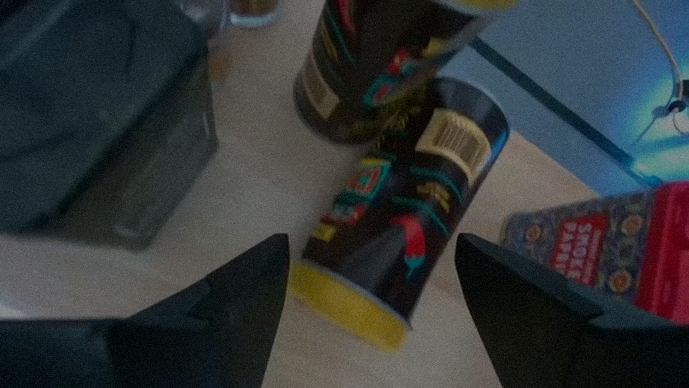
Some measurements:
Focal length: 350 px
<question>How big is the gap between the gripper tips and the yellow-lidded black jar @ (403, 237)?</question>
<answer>0.7 inches</answer>
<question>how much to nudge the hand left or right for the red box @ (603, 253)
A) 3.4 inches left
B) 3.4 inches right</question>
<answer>B) 3.4 inches right</answer>
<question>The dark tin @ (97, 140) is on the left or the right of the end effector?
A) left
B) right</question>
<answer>A) left</answer>
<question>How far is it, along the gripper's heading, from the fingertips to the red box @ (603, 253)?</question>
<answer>0.7 inches</answer>
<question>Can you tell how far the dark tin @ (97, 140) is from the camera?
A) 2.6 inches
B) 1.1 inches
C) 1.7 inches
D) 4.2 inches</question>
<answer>A) 2.6 inches</answer>
